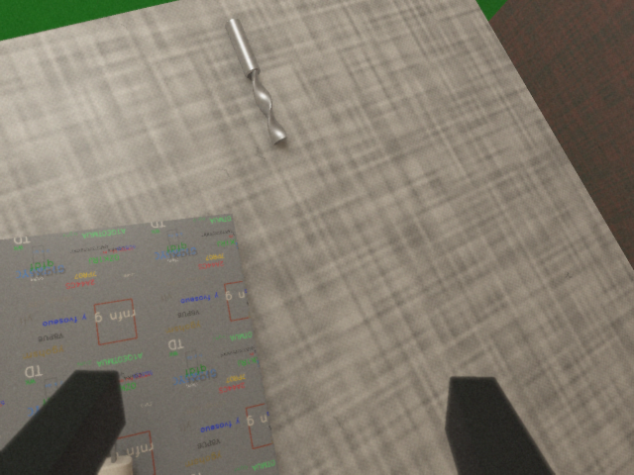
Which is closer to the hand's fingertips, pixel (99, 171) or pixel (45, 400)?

pixel (45, 400)

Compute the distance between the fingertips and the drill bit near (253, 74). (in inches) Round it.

8 inches

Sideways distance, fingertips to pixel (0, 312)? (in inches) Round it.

left by 5 inches

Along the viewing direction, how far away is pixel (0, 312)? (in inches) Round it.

8 inches

